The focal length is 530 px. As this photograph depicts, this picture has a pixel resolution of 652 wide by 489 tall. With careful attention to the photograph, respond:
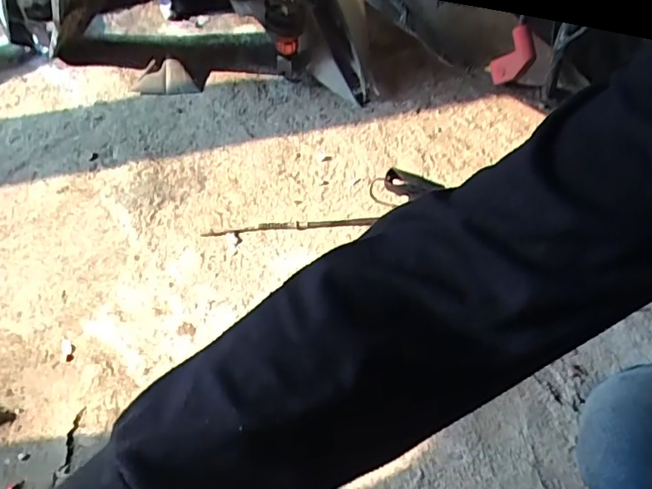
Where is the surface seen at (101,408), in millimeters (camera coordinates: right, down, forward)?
(-241, 177, 568)

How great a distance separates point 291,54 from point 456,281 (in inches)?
27.36

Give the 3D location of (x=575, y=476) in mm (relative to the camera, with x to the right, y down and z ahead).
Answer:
(248, 230, 524)

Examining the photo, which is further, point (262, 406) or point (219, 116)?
point (219, 116)

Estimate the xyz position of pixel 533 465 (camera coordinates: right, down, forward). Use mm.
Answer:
(207, 220, 526)

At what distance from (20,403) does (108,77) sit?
491 mm

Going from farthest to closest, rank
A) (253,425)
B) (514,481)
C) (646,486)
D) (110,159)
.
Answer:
1. (110,159)
2. (514,481)
3. (646,486)
4. (253,425)

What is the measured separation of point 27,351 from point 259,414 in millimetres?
512

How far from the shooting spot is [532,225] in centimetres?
21.1

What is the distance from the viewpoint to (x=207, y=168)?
2.478ft

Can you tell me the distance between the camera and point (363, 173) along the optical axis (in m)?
0.762

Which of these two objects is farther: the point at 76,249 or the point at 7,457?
the point at 76,249

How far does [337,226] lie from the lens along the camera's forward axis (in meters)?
0.703

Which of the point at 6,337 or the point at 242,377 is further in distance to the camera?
the point at 6,337

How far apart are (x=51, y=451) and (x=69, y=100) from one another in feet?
1.762

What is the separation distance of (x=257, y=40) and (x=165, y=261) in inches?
20.47

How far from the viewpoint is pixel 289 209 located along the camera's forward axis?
28.15 inches

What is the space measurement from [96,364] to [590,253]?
54.5 cm

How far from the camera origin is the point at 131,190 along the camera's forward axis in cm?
71.8

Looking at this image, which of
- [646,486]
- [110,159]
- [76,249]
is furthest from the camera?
[110,159]

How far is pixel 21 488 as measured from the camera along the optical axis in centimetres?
52.4

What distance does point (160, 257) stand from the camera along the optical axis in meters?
0.668

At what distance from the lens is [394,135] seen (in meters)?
0.806
